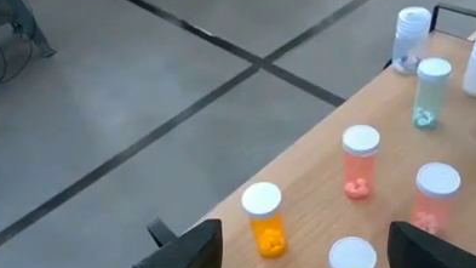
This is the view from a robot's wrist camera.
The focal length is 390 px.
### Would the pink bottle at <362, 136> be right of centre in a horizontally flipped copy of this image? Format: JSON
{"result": "no"}

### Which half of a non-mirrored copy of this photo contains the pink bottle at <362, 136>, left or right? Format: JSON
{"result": "right"}

